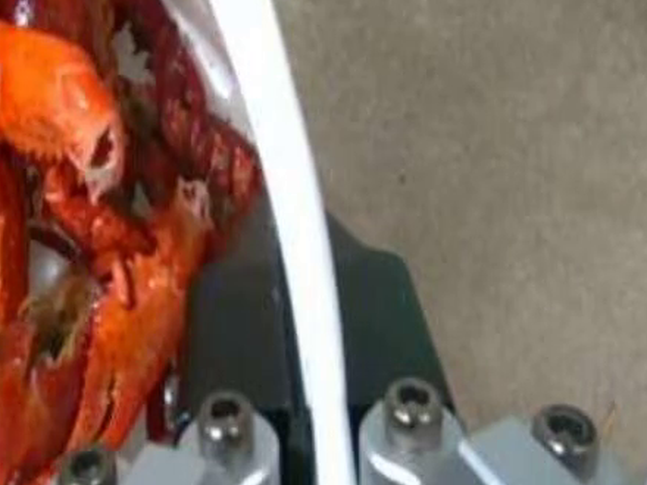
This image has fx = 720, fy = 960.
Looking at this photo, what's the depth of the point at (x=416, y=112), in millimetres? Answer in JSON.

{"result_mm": 718}

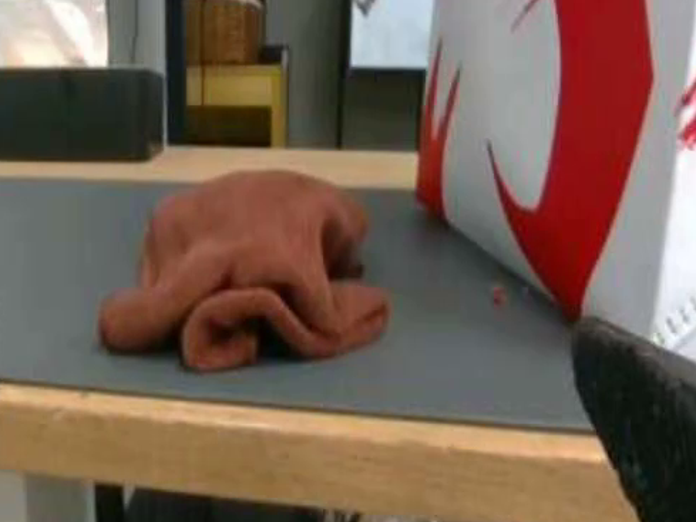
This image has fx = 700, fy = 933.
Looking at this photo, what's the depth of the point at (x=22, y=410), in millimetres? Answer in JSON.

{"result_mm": 234}

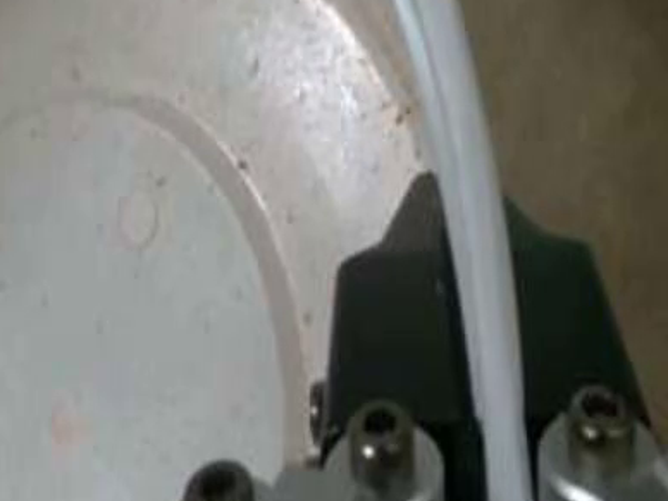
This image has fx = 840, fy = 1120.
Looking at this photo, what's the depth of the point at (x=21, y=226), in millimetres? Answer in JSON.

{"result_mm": 198}

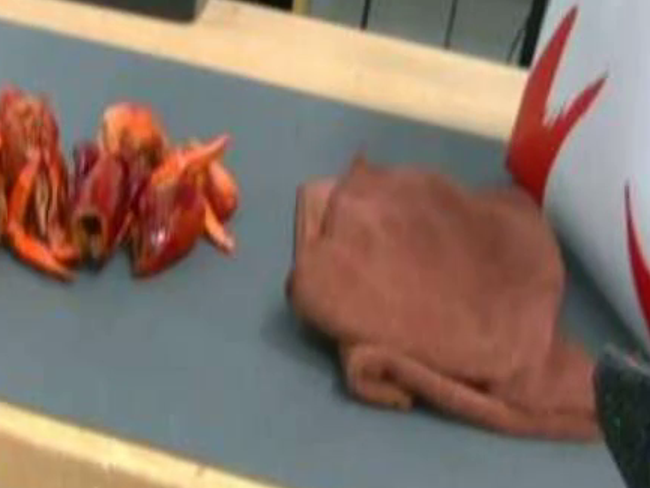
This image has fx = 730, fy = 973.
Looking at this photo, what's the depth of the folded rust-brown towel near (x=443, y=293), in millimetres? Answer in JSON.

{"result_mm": 345}

